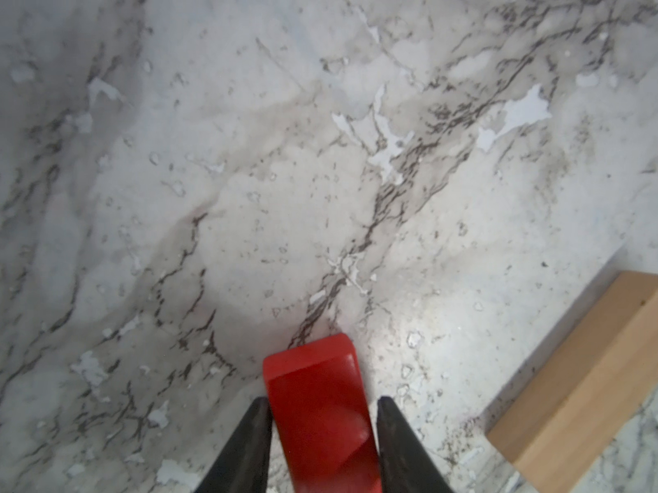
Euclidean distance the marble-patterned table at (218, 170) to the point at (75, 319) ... 6 cm.
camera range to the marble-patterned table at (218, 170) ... 9 cm.
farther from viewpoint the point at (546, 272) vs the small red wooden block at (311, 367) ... The point at (546, 272).
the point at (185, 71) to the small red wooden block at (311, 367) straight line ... 9 cm.
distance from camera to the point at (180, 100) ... 8 cm.
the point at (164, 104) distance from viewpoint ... 8 cm.
